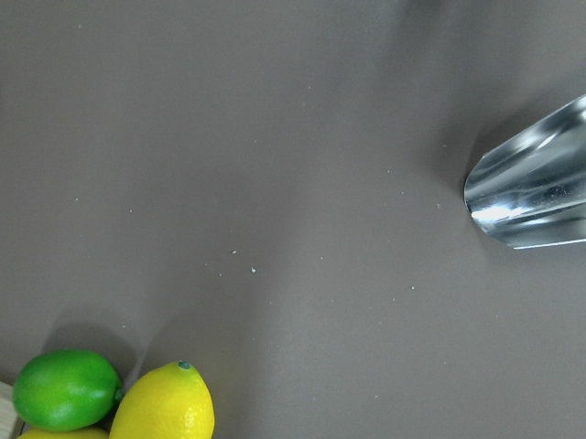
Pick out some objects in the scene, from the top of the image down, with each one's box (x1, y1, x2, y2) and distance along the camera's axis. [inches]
- metal scoop: [464, 95, 586, 249], 11.5 in
- green lime: [13, 349, 123, 432], 11.0 in
- yellow lemon: [109, 361, 214, 439], 10.7 in

